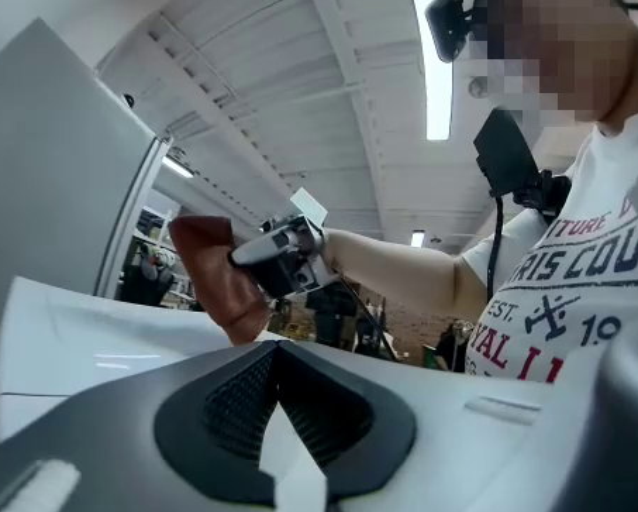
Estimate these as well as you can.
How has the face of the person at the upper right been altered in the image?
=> Blurred with pixelated blocks
What's the z-distance of the spot at (382, 203) from the camera in feet? Number only.
=> 10.8
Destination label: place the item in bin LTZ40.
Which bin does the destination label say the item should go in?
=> The item should go in bin LTZ40.
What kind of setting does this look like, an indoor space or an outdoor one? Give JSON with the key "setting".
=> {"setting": "indoor space"}
Relative to the camera, is the spot at (340, 69) nearer than the point at (90, 337)? (yes/no)
=> No
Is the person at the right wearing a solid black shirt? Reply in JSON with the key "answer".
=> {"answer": "no"}
